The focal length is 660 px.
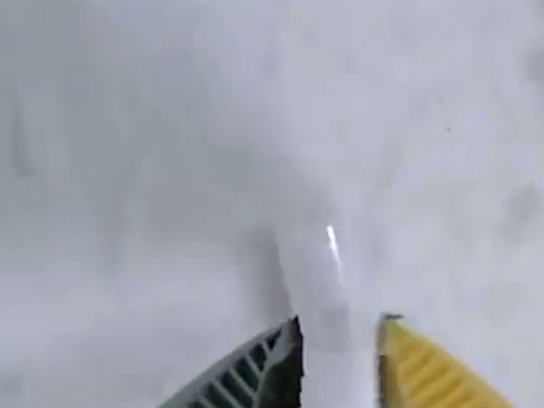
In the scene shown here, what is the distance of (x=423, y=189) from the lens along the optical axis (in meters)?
0.146

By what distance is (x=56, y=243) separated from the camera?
15.3cm

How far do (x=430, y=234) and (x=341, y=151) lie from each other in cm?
2.8

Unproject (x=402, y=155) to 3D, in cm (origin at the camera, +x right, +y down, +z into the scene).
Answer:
(2.9, -1.1, 14.5)

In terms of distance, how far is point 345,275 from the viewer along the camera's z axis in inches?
5.86

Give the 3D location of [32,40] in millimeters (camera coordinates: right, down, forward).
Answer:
(-49, -34, 148)

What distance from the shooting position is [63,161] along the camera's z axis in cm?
15.0

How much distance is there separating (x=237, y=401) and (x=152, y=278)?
5.1 cm

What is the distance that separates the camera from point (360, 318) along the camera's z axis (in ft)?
0.492

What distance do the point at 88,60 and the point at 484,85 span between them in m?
0.085

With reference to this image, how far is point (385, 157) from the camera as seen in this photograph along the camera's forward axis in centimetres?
14.6

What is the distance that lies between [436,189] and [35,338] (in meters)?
0.097

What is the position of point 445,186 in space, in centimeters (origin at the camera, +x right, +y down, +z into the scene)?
(3.9, -0.4, 14.5)

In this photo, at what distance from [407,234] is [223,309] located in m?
0.045

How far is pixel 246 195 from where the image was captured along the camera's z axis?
0.487ft

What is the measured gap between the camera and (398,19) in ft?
0.467

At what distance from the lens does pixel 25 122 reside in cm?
15.0

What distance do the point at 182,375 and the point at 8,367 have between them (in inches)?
1.54
